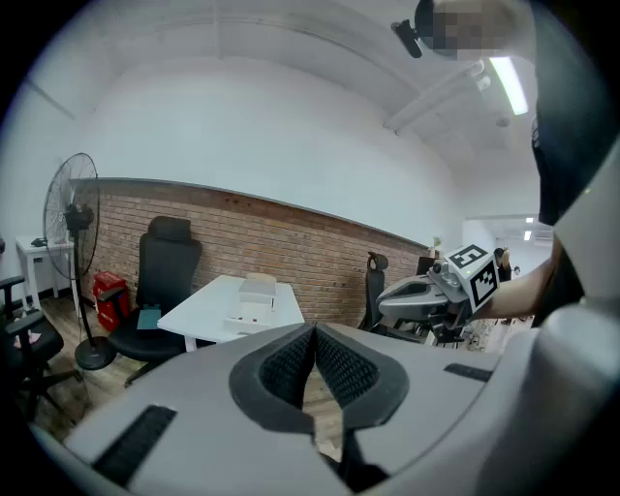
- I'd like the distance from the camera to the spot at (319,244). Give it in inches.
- 53.5 inches or so.
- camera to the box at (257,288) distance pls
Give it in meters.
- I'd estimate 0.777 meters.
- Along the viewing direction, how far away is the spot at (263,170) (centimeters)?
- The camera is 103.1 centimeters from the spot at (263,170).
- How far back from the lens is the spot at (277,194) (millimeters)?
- I'd say 1082 millimeters.
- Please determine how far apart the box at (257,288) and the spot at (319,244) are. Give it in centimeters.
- Looks like 74.1 centimeters.
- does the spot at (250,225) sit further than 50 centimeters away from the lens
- yes
